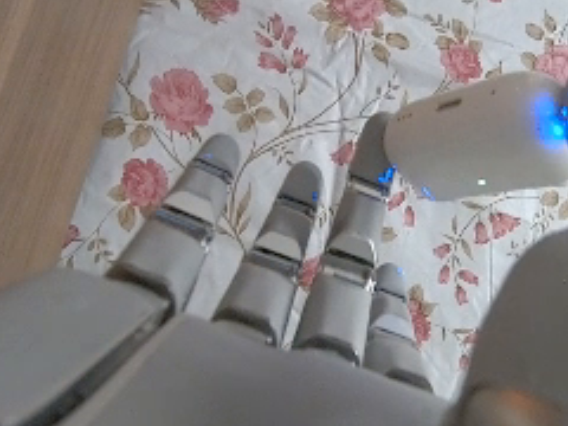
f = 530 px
**Question:** the depth at the spot at pixel (465, 36)?
**Answer:** approximately 57.0 cm

**Question:** distance camera the spot at pixel (517, 221)
**Answer:** approximately 57.3 cm

**Question:** Of the two, the spot at pixel (29, 91) and the spot at pixel (178, 150), which is closest to the camera?
**Answer:** the spot at pixel (29, 91)

